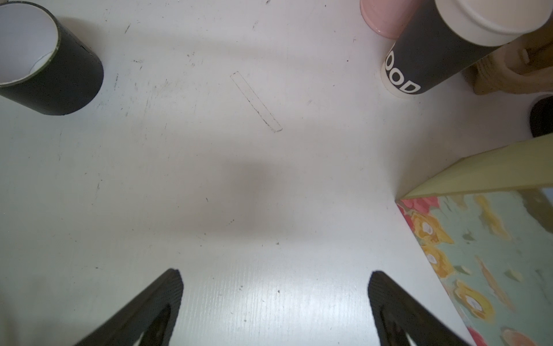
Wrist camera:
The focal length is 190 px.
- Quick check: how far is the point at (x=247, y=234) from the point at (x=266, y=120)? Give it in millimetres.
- Estimated: 126 mm.
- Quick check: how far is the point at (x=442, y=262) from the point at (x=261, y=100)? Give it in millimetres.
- Estimated: 257 mm.
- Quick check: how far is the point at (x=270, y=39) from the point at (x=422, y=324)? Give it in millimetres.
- Estimated: 288 mm.
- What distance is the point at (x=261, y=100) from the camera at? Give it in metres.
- That's 0.237 m.
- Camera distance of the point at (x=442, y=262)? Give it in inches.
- Somewhere near 7.8 in.
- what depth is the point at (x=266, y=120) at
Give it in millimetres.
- I'd estimate 233 mm.
